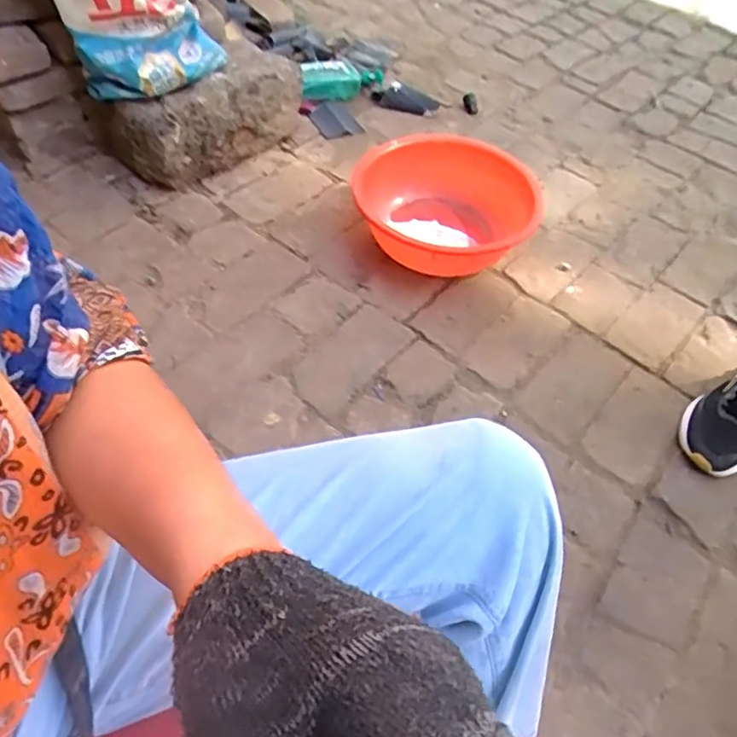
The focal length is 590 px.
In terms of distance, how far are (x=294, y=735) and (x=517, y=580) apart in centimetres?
31.1

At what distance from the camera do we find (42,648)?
0.326 m

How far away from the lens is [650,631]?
0.787m

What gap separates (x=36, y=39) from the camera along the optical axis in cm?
113.2

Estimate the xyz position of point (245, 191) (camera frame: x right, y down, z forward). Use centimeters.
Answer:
(-27.0, -38.8, 129.3)

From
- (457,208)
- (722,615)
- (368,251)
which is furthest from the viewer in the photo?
(457,208)

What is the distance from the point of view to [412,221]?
1.316 m

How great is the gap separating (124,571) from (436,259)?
0.809 meters

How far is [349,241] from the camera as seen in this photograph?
1209 millimetres

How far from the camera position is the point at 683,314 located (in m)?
1.153

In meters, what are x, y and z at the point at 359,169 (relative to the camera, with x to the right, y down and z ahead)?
(-0.021, -0.476, 1.411)

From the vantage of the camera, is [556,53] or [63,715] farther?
[556,53]

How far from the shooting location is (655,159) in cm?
151.5

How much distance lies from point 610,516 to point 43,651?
30.99 inches

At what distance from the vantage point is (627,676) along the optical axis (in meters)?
0.751

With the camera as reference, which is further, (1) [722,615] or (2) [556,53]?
(2) [556,53]

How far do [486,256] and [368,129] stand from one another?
0.615 meters

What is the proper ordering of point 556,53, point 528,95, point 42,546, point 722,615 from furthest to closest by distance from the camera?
1. point 556,53
2. point 528,95
3. point 722,615
4. point 42,546

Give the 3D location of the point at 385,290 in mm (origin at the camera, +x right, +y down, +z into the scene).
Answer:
(34, -153, 1155)

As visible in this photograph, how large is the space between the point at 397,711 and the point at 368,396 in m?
0.859

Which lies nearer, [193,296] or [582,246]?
[193,296]

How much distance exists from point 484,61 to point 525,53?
0.374 metres

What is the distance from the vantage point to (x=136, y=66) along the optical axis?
111.8 centimetres
